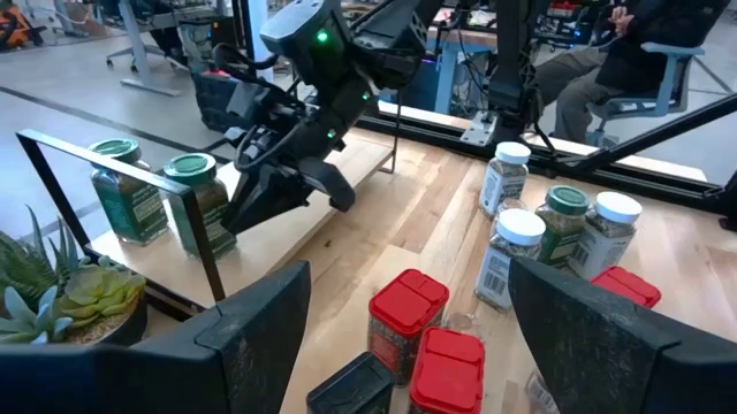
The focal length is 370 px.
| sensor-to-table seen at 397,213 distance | 559mm. |
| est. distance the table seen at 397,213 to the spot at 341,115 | 214mm. |
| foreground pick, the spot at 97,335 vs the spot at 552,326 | The spot at 552,326. |
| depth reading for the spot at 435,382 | 254mm. |
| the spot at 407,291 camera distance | 322mm. |
